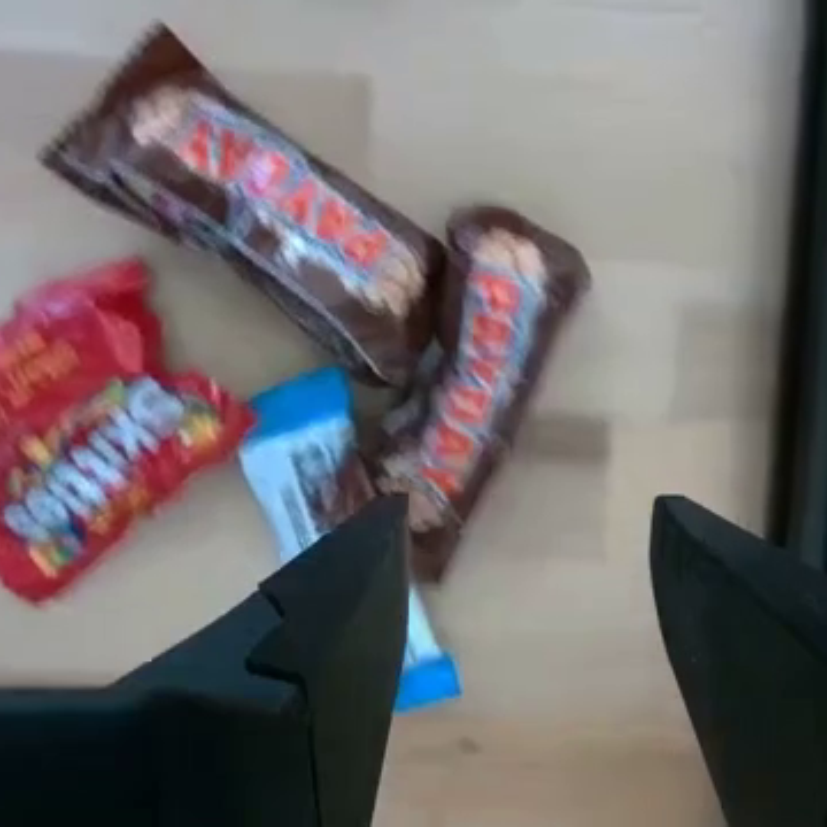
Measuring sideways from the brown candy bar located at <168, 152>, which edge of the frame, left or right, could a ruler reach in the shortest distance?
A) left
B) right
Answer: A
Using the usual image convention with the origin at the top-left corner, which has a greater row index: the brown candy bar or the red candy located at <47, 433>?
A) the brown candy bar
B) the red candy
Answer: B
